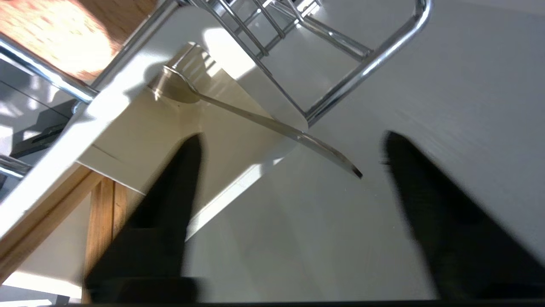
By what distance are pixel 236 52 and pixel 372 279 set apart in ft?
0.374

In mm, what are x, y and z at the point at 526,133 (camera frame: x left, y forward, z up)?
(-108, 116, 10)

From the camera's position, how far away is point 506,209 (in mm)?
109

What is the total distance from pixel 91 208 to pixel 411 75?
21.2 centimetres

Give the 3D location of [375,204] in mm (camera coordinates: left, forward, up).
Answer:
(-53, 140, -24)

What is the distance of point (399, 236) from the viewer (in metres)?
0.127

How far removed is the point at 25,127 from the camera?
0.597 m

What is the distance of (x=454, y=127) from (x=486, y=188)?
3.3 centimetres

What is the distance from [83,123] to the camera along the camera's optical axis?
10.3 cm

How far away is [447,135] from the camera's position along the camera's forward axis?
0.443 feet

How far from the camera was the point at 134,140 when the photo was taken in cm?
15.6

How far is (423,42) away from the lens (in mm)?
167

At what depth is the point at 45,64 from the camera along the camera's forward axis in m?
0.091

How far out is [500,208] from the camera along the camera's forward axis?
11.0 centimetres

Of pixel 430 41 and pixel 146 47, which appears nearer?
pixel 146 47

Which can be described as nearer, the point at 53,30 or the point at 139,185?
the point at 53,30

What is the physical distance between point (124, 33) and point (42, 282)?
0.444 ft

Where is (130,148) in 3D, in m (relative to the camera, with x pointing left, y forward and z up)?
(0.075, 0.148, 0.005)

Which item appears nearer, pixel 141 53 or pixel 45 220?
pixel 141 53

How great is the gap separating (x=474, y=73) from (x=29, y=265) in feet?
0.811

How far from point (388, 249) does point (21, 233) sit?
0.583ft
